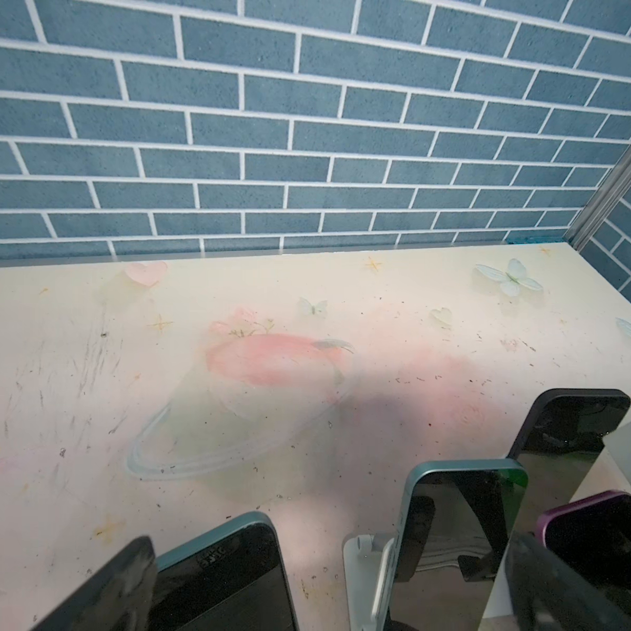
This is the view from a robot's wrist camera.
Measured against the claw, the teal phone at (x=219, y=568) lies left.
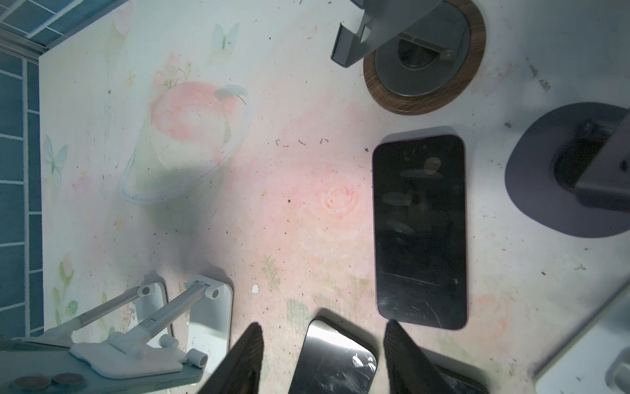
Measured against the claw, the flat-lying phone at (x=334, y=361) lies right.
